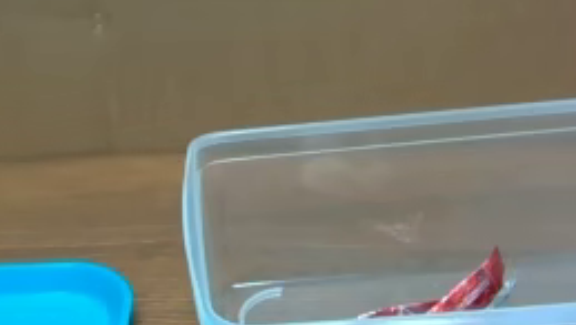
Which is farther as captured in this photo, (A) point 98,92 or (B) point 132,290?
(A) point 98,92

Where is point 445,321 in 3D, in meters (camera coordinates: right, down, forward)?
(0.054, 0.056, 0.264)

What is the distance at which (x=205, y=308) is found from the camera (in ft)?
0.873

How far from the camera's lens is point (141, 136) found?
64.1 centimetres

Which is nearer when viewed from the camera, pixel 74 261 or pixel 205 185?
pixel 205 185

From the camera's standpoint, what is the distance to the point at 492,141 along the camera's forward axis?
0.439 m

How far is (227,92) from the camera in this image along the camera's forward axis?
2.046 feet

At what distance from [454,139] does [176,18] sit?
10.49 inches

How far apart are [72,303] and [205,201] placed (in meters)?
0.128

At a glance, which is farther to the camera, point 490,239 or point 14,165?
point 14,165

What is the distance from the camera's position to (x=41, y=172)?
2.017ft

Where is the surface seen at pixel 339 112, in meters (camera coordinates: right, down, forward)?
(0.041, -0.042, 0.633)

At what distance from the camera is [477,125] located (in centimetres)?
43.4

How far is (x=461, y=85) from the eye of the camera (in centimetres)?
62.4

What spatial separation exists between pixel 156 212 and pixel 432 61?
256mm

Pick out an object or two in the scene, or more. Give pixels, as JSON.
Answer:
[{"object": "tub", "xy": [534, 294]}]

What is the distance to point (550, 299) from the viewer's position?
44.1 cm

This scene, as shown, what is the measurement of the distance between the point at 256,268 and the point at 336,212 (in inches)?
2.34
